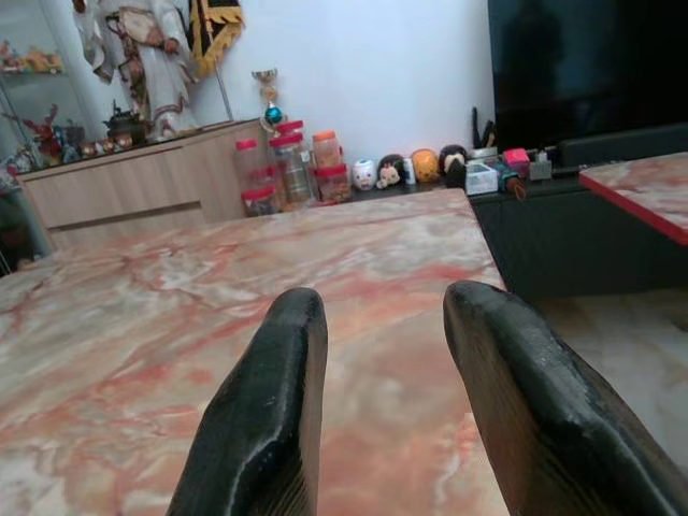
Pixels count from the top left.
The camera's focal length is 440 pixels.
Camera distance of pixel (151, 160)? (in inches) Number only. 45.8
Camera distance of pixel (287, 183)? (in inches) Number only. 57.7
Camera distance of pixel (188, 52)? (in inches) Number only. 57.1
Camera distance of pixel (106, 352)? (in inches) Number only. 17.5
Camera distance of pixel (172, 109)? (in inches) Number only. 55.9
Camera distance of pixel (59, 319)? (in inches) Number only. 22.0
